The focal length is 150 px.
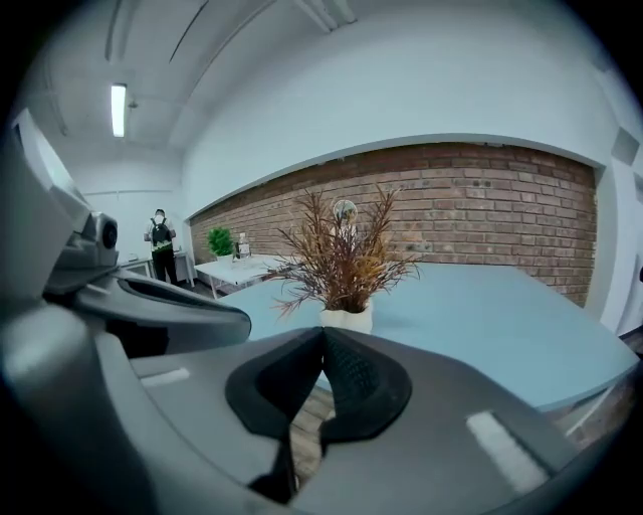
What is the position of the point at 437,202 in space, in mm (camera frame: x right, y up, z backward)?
(600, 275, -665)

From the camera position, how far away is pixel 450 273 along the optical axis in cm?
53.5

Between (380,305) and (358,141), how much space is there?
2.654 feet

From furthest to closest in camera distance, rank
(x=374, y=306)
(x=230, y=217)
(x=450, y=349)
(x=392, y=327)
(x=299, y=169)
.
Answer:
(x=230, y=217) → (x=299, y=169) → (x=374, y=306) → (x=392, y=327) → (x=450, y=349)

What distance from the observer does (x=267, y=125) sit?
974 mm

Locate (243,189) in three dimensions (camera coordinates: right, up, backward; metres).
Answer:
(-0.776, 0.636, -1.311)

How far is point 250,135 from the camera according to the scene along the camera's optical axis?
108.6cm

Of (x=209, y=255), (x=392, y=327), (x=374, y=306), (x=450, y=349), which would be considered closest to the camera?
(x=450, y=349)

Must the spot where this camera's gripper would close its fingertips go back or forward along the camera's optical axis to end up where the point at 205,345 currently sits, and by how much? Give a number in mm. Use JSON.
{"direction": "back", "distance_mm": 40}

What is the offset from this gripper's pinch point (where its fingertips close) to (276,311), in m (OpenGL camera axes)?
(-0.119, -0.099, -0.279)

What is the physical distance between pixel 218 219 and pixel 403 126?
7.340 ft

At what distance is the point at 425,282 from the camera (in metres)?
0.489

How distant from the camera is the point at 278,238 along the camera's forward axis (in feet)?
4.143

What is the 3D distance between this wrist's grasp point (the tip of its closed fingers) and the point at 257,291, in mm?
490

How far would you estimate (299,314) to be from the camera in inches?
14.43

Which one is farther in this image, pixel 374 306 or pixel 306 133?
pixel 306 133

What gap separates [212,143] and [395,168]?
7.380 feet

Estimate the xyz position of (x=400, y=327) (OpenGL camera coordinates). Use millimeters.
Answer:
(159, -150, -277)

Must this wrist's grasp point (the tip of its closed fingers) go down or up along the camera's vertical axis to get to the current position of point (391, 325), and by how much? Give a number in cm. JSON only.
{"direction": "down", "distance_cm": 9.6}

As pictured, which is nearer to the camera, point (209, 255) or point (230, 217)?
point (230, 217)

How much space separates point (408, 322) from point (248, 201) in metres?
1.615

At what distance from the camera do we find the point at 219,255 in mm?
841

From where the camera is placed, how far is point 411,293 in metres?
0.422

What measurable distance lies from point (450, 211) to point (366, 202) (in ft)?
1.545

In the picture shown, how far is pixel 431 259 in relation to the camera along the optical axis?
0.724m

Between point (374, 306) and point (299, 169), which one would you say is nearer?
point (374, 306)

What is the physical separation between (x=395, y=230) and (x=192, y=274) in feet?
12.431
